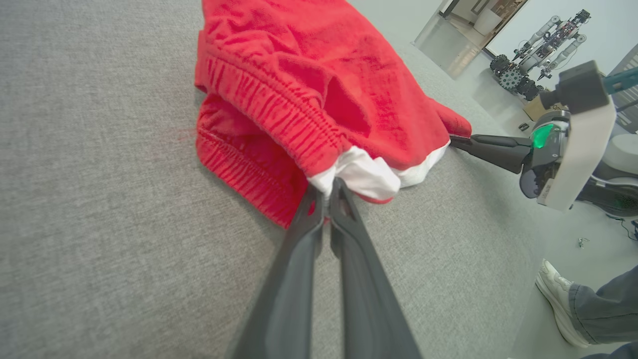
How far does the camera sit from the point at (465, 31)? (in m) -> 3.824 m
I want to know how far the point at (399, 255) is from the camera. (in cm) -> 15.8 cm
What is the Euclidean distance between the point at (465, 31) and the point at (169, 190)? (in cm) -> 496.7 cm
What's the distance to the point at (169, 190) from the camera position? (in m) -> 0.114 m
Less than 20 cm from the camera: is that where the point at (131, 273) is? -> Yes
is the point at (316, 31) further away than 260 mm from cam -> No
